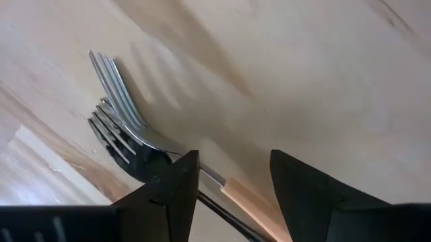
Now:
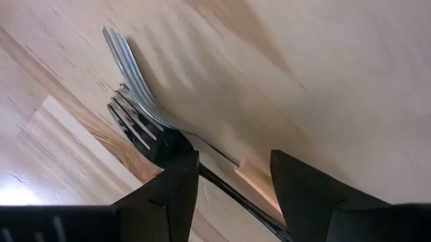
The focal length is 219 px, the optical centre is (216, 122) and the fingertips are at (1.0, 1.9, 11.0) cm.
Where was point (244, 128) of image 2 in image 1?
[226, 146]
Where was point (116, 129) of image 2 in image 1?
[90, 155]
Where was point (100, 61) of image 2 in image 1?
[72, 91]
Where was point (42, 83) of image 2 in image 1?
[15, 114]
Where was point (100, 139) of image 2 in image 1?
[75, 166]
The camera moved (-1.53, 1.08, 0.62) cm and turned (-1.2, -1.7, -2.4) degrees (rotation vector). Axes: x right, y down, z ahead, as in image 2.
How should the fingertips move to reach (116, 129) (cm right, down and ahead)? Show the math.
In image 1: (90, 155)
Lens distortion: small, but the shift is too small to rely on once the turn is undone
Depth by eye ≈ 13.3 cm
Right of the camera = (x − centre x) × depth / focal length = (116 − 216) × 13.3 / 219 = -6.1 cm
Down from the camera = (y − centre y) × depth / focal length = (129 − 122) × 13.3 / 219 = 0.4 cm
Offset = (right, down, depth) − fingertips = (-6.1, 0.4, 13.3) − (1.0, 1.9, 11.0) = (-7.1, -1.5, 2.3) cm
Between the fingers? no
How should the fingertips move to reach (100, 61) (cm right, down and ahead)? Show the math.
In image 1: (72, 91)
Lens distortion: small
With the camera's turn undone = (72, 91) rotated by (1.2, 1.7, 2.4) degrees = (82, 81)
Disparity in y = 81 − 61 = 20 px
Pixels from centre = 81 − 122 = -41 px
Depth = (focal length × move down − pixels from centre × move ahead) / disparity = (219 × 1.08 − (-41) × 0.62) / 20 = (236.52 − (-25.42)) / 20 = 261.94 / 20 = 13.1 cm
Right of the camera = (x − centre x) × depth / focal length = (100 − 216) × 13.1 / 219 = -6.9 cm
Down from the camera = (y − centre y) × depth / focal length = (61 − 122) × 13.1 / 219 = -3.6 cm
Offset = (right, down, depth) − fingertips = (-6.9, -3.6, 13.1) − (1.0, 1.9, 11.0) = (-7.9, -5.5, 2.1) cm
Between the fingers? no
